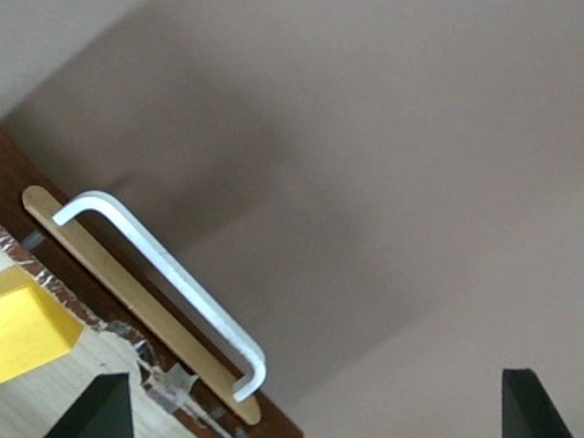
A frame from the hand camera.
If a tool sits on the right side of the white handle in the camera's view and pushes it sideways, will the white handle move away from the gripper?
Yes.

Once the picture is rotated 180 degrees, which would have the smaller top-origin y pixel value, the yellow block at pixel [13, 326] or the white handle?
The yellow block.

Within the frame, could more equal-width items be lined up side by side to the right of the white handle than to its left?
Yes.

